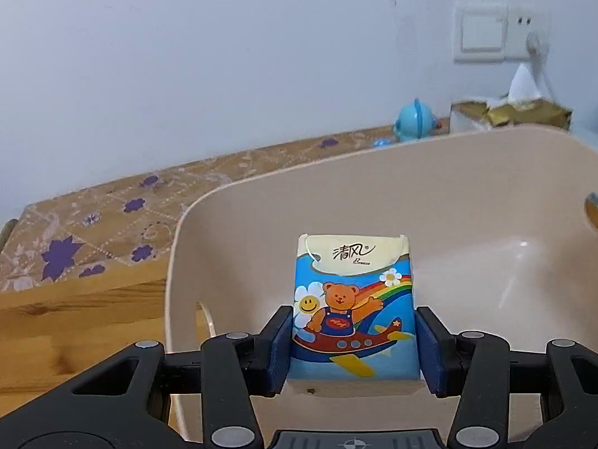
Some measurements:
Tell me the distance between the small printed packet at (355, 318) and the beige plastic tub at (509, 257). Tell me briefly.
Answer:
approx 25.6 cm
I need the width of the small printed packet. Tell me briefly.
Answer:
4.1 cm wide.
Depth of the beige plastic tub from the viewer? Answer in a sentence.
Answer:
The beige plastic tub sits about 35.3 cm away.
